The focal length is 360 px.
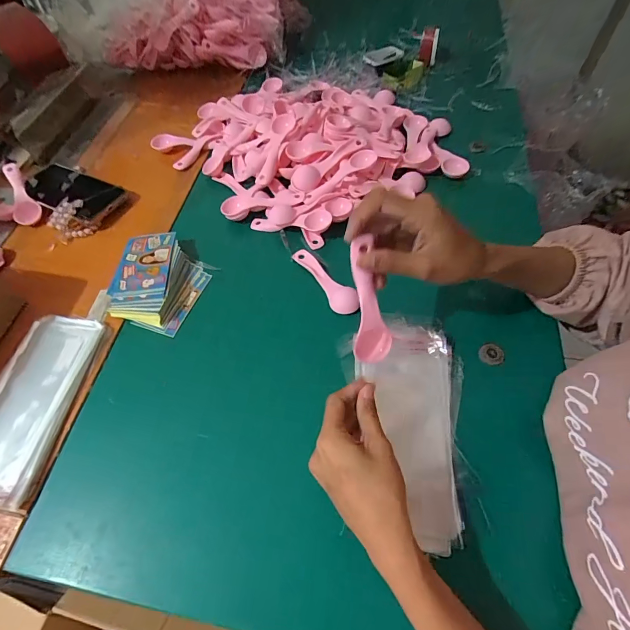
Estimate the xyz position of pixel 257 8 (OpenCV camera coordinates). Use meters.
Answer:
(-0.098, -0.526, 0.622)

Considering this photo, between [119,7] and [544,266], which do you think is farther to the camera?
[119,7]

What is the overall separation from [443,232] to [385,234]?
4.4 cm

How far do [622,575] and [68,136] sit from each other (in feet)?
2.787

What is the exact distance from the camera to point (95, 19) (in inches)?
30.07

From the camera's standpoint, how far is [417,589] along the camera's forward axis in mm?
228

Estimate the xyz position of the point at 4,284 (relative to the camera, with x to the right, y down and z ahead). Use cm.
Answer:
(-35.2, -3.5, 41.2)

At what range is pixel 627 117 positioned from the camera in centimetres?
64.9

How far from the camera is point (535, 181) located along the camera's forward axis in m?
0.487

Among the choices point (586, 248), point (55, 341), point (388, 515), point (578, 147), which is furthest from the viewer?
point (578, 147)

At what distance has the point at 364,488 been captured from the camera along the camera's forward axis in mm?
251

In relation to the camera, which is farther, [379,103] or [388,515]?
[379,103]

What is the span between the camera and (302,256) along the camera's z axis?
452 millimetres

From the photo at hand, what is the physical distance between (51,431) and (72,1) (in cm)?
89.2

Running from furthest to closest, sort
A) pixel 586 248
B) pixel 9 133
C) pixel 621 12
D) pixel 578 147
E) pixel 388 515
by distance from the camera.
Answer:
pixel 621 12, pixel 578 147, pixel 9 133, pixel 586 248, pixel 388 515

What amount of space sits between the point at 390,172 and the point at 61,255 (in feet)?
1.497

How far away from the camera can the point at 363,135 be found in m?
0.494

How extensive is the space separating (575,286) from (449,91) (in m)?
0.469

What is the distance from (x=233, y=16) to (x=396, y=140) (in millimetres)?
386

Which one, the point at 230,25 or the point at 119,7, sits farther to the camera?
the point at 119,7

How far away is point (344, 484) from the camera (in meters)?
0.258

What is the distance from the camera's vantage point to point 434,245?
0.905ft

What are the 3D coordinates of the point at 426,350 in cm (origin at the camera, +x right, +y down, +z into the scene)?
(11.3, 3.6, 37.0)
